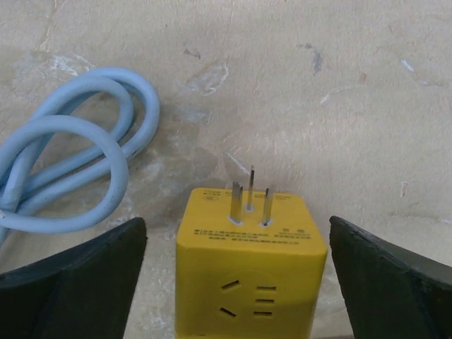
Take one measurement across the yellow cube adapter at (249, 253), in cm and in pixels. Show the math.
Actual span ~ 5.8 cm
Opposite edges: (176, 253), (326, 253)
Span in pixels = 326 - 176 = 150 px
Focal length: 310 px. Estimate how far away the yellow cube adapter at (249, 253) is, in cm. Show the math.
Depth = focal length * actual span / span in pixels = 310 * 5.8 / 150 = 12.0 cm
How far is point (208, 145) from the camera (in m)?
0.18
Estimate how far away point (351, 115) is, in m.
0.18
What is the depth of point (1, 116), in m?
0.17
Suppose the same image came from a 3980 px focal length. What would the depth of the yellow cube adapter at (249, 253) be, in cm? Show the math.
Depth = focal length * actual span / span in pixels = 3980 * 5.8 / 150 = 153.9 cm
